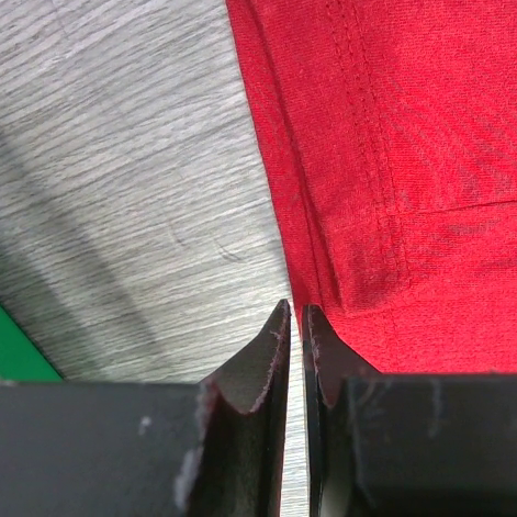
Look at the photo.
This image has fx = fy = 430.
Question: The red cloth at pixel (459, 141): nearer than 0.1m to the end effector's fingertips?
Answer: yes

